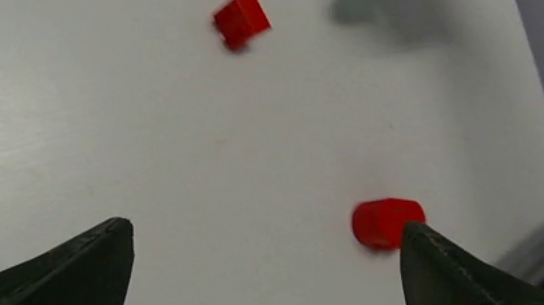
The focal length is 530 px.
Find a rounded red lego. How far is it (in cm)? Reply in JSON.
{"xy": [380, 221], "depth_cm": 43.0}
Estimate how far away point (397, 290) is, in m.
0.474
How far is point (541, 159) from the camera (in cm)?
69.8
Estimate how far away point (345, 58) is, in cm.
48.5
